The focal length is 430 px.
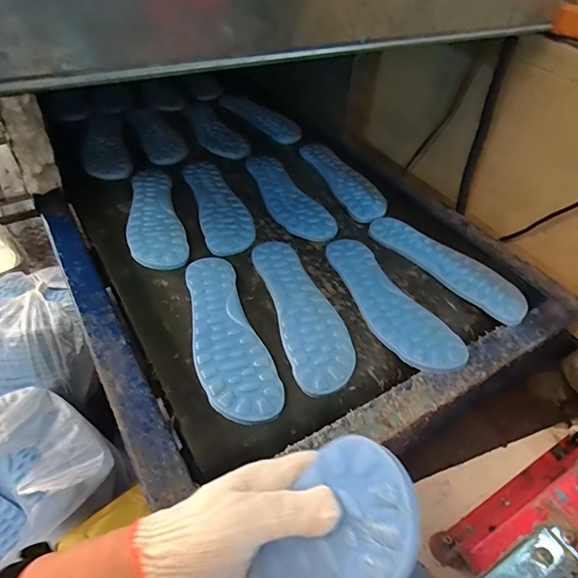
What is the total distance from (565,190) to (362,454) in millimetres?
524

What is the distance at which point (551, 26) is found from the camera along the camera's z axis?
20.51 inches

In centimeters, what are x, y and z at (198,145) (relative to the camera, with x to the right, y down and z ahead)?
(-17.3, -27.5, 82.4)

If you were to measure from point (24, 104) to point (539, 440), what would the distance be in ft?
2.546

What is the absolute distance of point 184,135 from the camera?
0.832 metres

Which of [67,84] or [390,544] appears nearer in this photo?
[390,544]

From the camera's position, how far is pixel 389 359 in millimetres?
517

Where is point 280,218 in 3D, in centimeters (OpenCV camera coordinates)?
(-1.3, -11.0, 67.0)

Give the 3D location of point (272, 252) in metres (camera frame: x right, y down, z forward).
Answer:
(-0.023, -0.052, 0.613)

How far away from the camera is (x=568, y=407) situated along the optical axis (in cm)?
58.4

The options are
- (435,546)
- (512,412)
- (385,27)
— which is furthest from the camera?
(512,412)

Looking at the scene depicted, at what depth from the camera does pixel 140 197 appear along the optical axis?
696 mm

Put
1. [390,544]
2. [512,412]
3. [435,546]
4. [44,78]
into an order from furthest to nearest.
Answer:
[512,412], [435,546], [44,78], [390,544]

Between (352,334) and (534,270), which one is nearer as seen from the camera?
(352,334)

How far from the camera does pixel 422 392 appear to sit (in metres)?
0.472

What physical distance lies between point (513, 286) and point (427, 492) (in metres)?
0.293

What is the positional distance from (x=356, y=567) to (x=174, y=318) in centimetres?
36.0

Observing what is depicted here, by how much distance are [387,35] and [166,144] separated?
0.517 metres

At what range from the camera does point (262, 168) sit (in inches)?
30.18

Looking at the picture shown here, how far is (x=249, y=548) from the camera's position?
25.0 cm

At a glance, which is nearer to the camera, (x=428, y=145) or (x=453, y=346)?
(x=453, y=346)

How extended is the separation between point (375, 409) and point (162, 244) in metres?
0.371

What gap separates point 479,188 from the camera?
692mm
